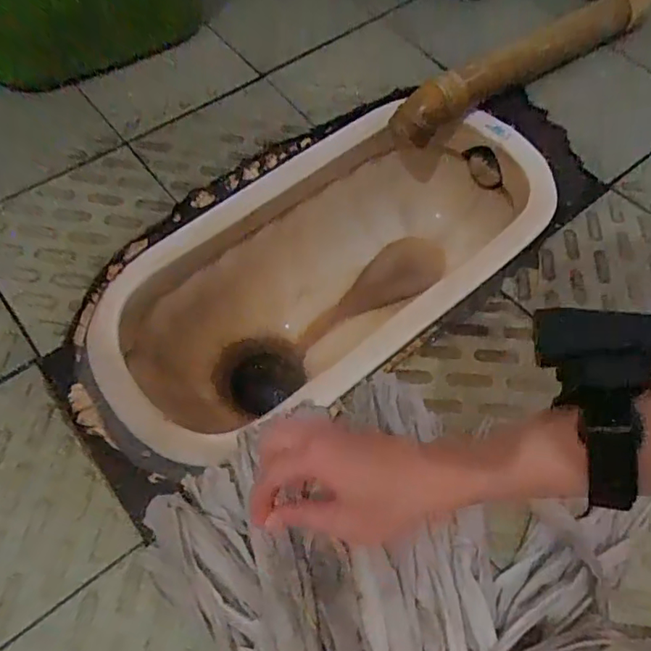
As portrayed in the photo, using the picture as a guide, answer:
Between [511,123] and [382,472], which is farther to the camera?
[511,123]

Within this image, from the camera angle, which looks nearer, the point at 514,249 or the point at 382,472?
the point at 382,472

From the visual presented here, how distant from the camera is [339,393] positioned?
1.595 feet

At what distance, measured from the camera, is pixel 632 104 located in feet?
2.339

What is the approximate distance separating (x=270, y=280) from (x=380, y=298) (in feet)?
0.478

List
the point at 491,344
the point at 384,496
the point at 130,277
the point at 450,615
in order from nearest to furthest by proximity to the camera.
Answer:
the point at 384,496 → the point at 450,615 → the point at 491,344 → the point at 130,277

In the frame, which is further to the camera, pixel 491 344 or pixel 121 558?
pixel 491 344

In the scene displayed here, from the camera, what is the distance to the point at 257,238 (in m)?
0.659

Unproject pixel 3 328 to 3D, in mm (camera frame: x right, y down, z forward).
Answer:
(-298, 3, 489)

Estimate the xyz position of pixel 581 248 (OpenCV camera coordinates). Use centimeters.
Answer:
(26.0, -7.9, 53.9)

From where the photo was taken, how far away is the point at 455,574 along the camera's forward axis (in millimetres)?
372

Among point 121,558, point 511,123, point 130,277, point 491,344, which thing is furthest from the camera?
point 511,123

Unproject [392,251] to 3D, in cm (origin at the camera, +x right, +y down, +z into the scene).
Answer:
(9.1, -10.0, 71.5)

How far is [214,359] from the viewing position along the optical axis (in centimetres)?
64.5

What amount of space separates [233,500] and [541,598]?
0.748ft

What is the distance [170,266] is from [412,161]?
337 mm

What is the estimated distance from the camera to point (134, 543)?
40.4 centimetres

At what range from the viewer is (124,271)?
0.542 m

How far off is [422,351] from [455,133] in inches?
11.76

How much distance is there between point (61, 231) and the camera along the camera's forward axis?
0.545 meters

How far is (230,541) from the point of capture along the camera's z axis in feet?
1.257

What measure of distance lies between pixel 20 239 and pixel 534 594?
1.808 feet

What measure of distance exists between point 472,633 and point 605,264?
368 millimetres
